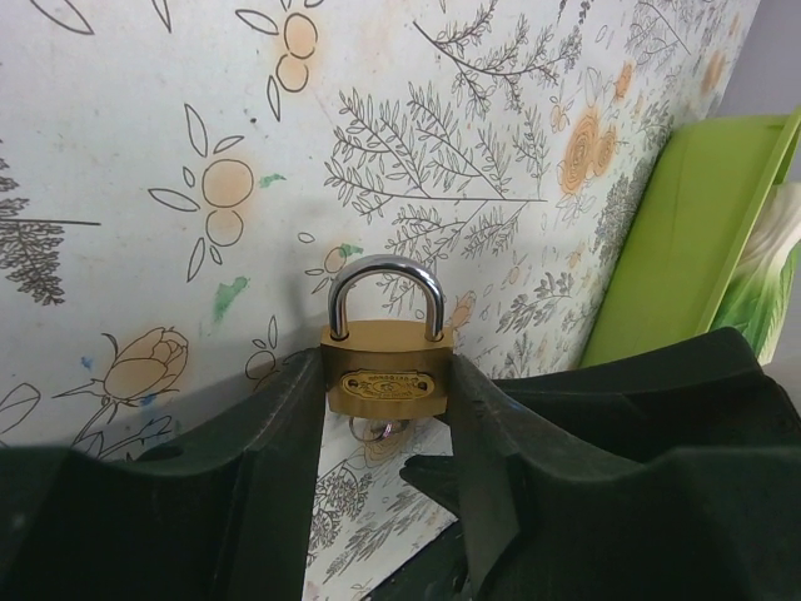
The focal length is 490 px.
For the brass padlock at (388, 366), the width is 36 millimeters.
